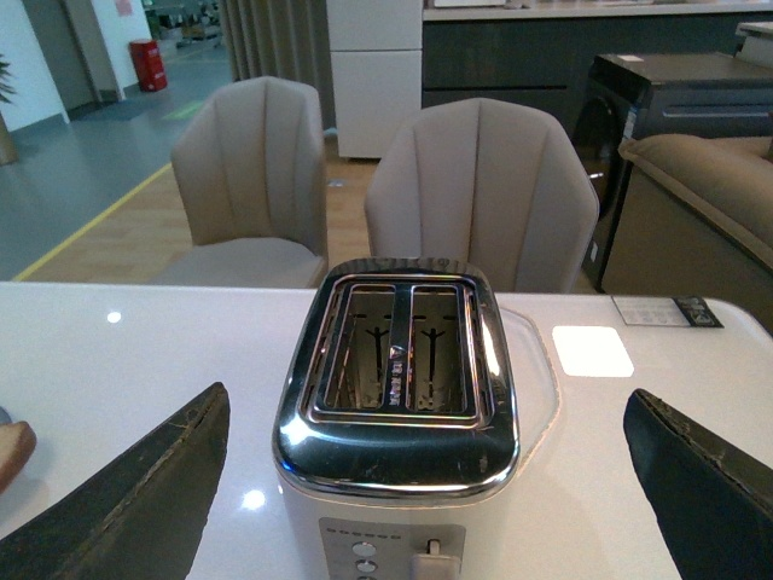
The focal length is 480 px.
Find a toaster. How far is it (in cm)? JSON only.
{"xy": [395, 441], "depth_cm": 27.9}
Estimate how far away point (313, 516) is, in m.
0.28
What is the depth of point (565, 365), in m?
0.61
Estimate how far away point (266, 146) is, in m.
1.40
